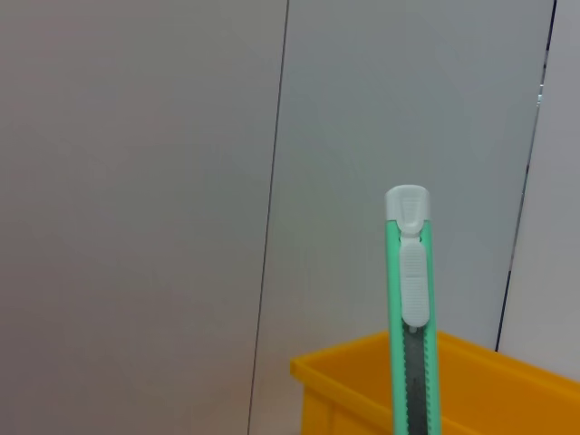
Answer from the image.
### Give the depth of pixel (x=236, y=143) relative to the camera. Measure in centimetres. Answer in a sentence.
Pixel (x=236, y=143) lies at roughly 37.7 centimetres from the camera.

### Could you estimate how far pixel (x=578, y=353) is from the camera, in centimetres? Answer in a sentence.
The range from the camera to pixel (x=578, y=353) is 64.7 centimetres.

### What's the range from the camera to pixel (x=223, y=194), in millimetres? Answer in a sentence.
In this image, the depth of pixel (x=223, y=194) is roughly 378 millimetres.

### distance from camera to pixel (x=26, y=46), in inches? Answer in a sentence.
Pixel (x=26, y=46) lies at roughly 11.0 inches from the camera.

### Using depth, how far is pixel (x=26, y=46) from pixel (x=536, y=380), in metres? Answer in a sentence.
In the real scene, pixel (x=26, y=46) and pixel (x=536, y=380) are separated by 0.369 metres, point to point.

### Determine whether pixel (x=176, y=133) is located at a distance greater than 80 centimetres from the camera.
no

